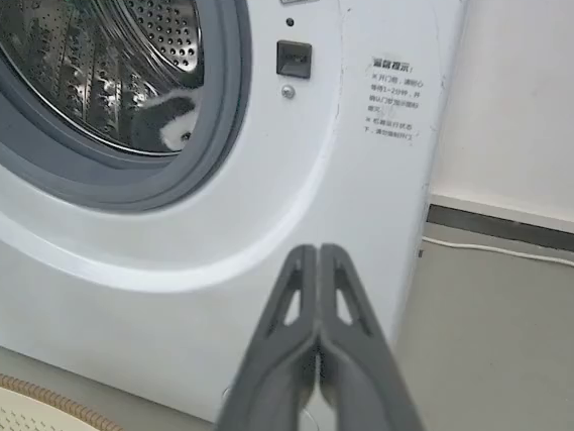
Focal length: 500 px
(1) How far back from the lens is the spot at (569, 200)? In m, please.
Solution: 0.818 metres.
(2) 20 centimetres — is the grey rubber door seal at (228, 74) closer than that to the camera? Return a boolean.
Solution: False
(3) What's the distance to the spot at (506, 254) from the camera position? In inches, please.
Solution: 34.2 inches.
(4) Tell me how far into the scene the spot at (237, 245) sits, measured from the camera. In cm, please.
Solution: 42.3 centimetres.
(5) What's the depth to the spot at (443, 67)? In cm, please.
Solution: 26.5 centimetres.
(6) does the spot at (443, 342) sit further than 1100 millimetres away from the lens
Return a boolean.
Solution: False
